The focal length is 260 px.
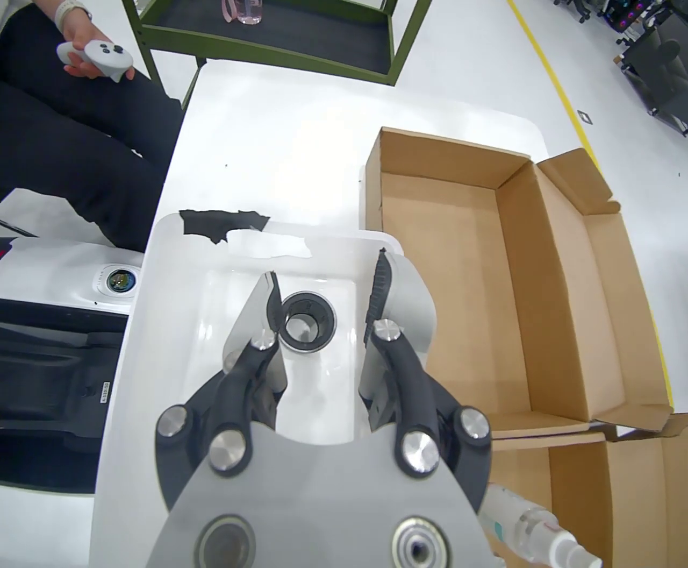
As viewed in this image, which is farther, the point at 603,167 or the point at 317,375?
the point at 603,167

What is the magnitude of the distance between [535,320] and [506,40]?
225.5cm

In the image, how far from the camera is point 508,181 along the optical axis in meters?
0.354

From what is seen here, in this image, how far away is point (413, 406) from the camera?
6.6cm

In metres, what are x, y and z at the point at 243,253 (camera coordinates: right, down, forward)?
(-0.093, -0.017, 0.249)

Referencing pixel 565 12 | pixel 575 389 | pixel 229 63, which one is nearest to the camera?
pixel 575 389

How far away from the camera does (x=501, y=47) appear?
155.0cm

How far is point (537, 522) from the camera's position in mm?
160

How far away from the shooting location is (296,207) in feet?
1.051

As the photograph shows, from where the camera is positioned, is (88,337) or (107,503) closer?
(107,503)

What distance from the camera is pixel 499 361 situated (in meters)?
0.295

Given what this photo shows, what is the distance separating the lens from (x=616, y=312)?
0.355 metres

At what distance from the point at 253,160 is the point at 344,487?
356mm

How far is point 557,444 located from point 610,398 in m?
0.119

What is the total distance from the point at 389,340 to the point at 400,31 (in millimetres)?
1936

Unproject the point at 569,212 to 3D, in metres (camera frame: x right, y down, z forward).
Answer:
(0.336, -0.084, 0.356)

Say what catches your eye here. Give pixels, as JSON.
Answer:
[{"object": "shallow white plastic tray", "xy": [162, 323]}]

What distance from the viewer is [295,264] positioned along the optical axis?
0.892 feet
